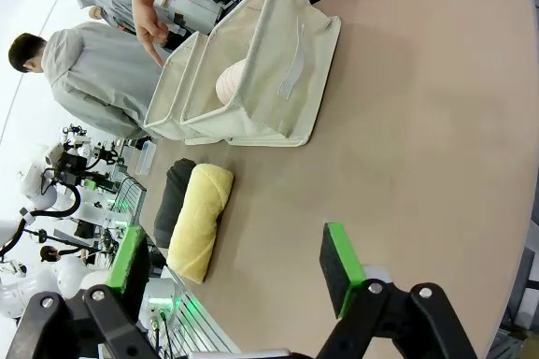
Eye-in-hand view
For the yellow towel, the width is 73 millimetres.
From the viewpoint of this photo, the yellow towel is 607 millimetres away.
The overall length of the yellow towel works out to 212 millimetres.
